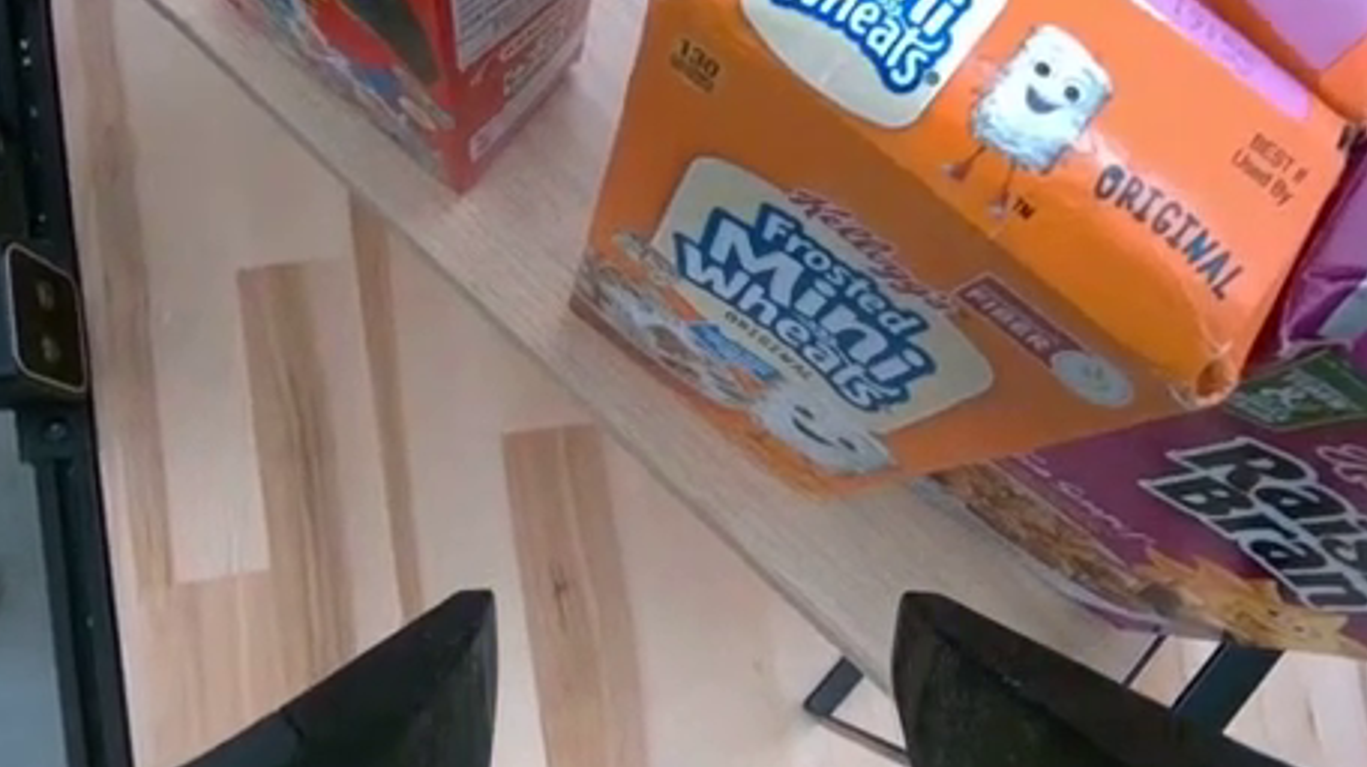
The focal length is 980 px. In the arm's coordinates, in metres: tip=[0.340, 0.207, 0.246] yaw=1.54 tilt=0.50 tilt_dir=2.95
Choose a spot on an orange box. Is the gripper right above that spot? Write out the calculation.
Orange box: at (930, 178)
Where the gripper would land: (582, 612)
Error right in the image ~ 0.021 m
Error up in the image ~ 0.046 m
Image right, in the arm's axes = (cos(yaw), sin(yaw)) = (cos(1.54), sin(1.54)) = (0.031, 1.000)
Image up, in the arm's axes = (-sin(yaw), cos(yaw)) = (-1.000, 0.031)
Move = error right * image right + error up * image up = 0.021 * (0.031, 1.000) + 0.046 * (-1.000, 0.031) = (-0.045, 0.022) m
Target = tip + move = (0.340, 0.207) + (-0.045, 0.022) = (0.295, 0.229) m
Length of the move = sqrt((-0.045)**2 + 0.022**2) = 0.050 m
Lined up (within 0.02 m)? 0.050 >= 0.02, so no
